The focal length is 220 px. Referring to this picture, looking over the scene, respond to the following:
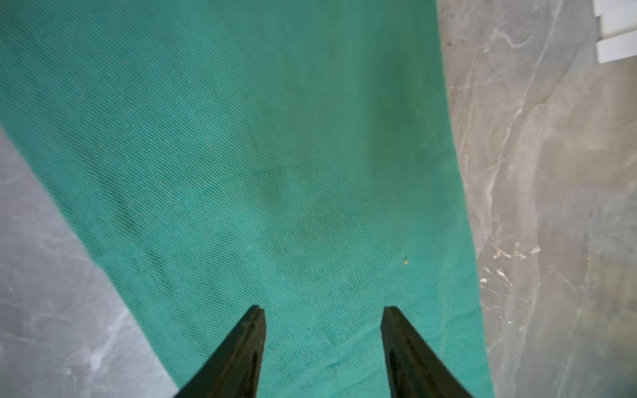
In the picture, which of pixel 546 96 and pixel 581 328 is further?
pixel 581 328

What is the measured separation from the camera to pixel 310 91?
13.1 centimetres

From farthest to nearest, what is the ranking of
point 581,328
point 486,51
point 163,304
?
1. point 581,328
2. point 486,51
3. point 163,304

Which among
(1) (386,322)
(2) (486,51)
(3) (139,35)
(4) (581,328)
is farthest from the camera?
(4) (581,328)

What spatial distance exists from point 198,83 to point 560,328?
16.23 inches

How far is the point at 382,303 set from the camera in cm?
17.1

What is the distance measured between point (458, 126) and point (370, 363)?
18.5 cm

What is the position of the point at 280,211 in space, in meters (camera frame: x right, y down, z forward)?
(-0.024, 0.010, 0.138)

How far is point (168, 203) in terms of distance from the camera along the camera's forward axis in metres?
0.122

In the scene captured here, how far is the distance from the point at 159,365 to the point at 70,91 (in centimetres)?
14.7

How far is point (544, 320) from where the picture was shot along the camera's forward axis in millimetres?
239

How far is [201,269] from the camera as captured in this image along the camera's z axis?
0.432 ft

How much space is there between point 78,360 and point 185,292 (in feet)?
0.208

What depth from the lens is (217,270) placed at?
13.4 cm

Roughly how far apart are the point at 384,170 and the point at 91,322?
0.191m

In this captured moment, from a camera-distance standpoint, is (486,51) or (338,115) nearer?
(338,115)

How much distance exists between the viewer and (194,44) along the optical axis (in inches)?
4.43

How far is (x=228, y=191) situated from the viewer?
12.8cm

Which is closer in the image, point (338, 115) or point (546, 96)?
point (338, 115)

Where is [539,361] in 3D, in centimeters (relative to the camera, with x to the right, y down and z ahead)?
(24.9, 17.7, 25.0)

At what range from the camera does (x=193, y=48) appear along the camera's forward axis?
11.3 cm

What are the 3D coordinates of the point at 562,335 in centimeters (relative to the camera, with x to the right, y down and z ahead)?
(28.0, 15.3, 25.5)

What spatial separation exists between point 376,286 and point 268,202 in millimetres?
101
